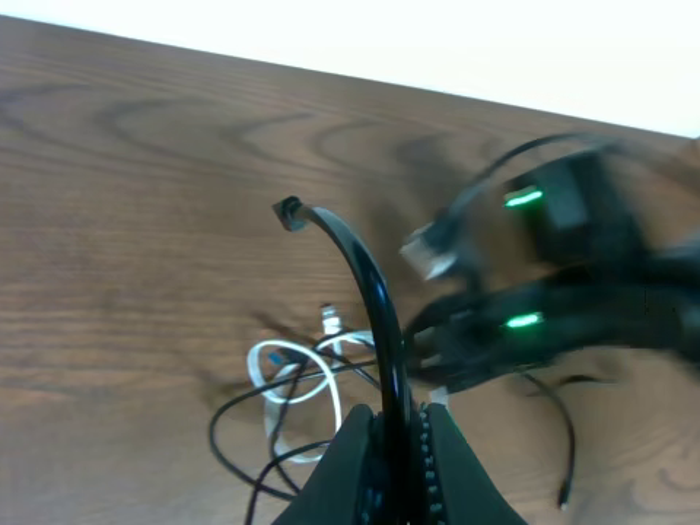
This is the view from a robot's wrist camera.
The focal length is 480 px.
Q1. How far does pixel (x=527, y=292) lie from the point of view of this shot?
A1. 31.3 cm

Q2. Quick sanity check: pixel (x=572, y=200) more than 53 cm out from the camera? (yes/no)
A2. no

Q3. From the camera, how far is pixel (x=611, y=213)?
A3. 26.4 cm

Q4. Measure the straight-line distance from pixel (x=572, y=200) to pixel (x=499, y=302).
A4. 8.9 cm

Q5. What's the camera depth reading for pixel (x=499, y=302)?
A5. 32.4 cm

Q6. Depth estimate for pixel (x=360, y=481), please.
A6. 6.7 cm

